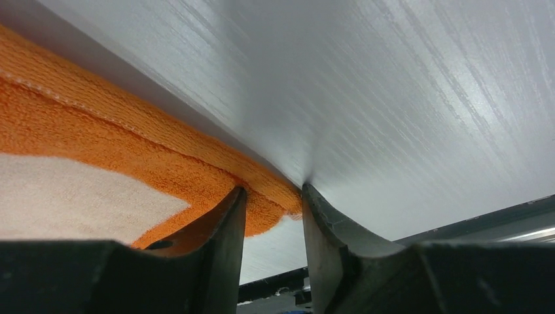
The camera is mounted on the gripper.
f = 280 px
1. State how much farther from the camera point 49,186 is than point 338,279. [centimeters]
Roughly 8.5cm
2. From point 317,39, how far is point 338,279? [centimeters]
Roughly 6.9cm
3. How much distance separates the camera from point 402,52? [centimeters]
Roughly 9.0cm
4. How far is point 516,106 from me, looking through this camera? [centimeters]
Roughly 10.3cm
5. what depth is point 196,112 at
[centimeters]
Roughly 11.2cm
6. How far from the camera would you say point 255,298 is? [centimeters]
Roughly 30.3cm
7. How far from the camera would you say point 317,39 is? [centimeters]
Roughly 8.8cm
